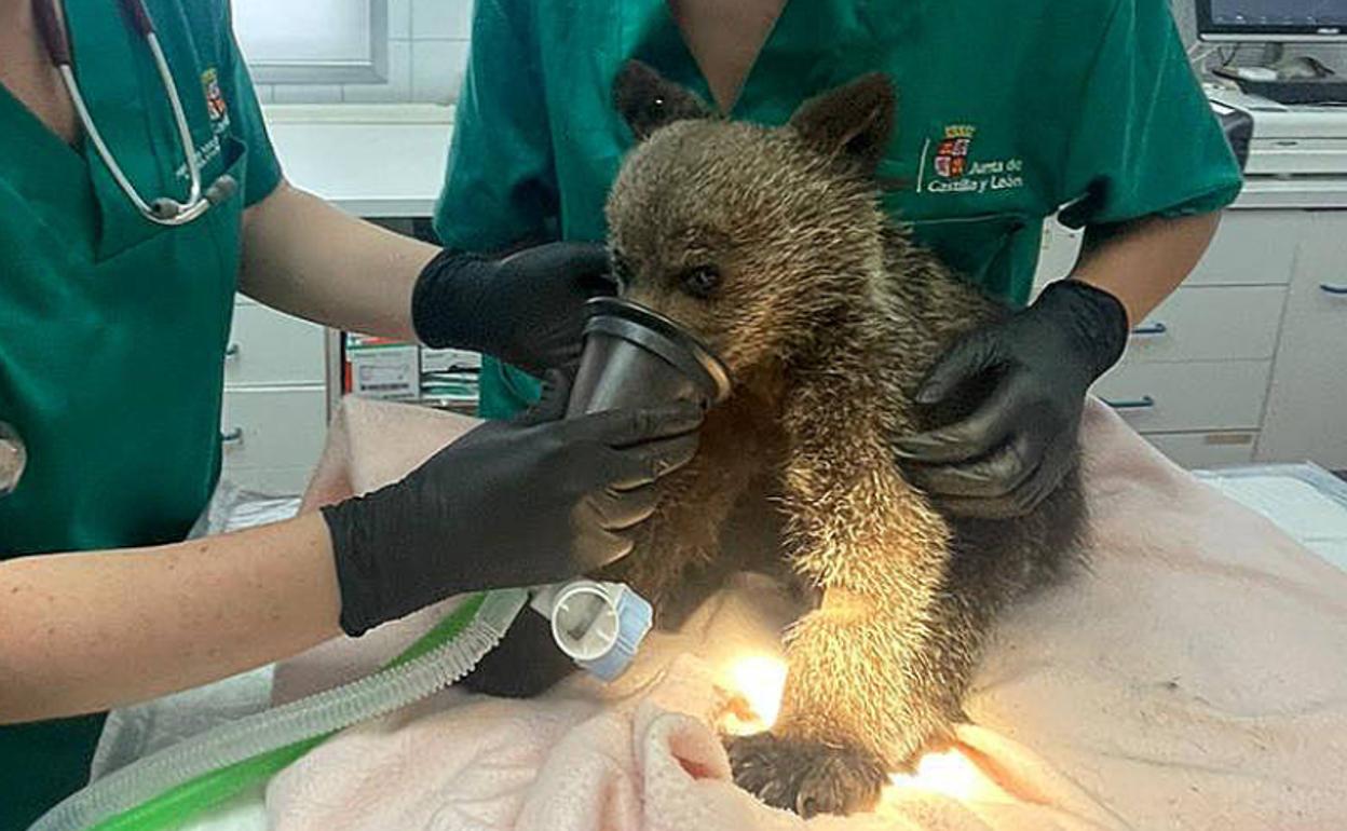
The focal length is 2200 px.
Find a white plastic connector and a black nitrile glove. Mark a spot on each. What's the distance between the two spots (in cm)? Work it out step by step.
White plastic connector: at (596, 624), depth ≈ 112.2 cm
Black nitrile glove: at (505, 511), depth ≈ 109.9 cm
Gap across the image ≈ 7.4 cm
Depth gap = 112.2 − 109.9 = 2.3 cm
Total distance = √(gap across the image² + depth gap²) = √(7.4² + 2.3²) = 7.7 cm
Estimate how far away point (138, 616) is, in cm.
108.8
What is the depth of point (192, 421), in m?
1.316
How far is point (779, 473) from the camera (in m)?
1.196
